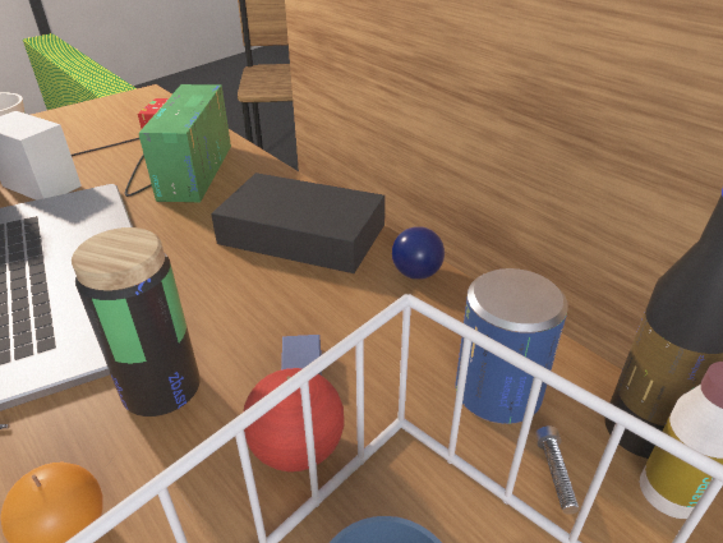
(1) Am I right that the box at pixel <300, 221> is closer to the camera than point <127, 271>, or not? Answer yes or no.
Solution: no
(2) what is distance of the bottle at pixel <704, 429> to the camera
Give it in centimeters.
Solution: 36.2 cm
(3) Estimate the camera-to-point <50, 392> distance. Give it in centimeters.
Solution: 50.1 cm
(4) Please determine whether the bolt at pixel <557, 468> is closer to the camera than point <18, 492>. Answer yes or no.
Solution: no
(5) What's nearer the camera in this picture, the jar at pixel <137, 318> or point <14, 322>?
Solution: the jar at pixel <137, 318>
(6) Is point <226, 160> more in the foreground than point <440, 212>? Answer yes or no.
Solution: yes
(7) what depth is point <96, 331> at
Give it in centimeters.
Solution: 42.9 cm
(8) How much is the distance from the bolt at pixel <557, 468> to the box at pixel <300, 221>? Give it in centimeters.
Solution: 36.7 cm
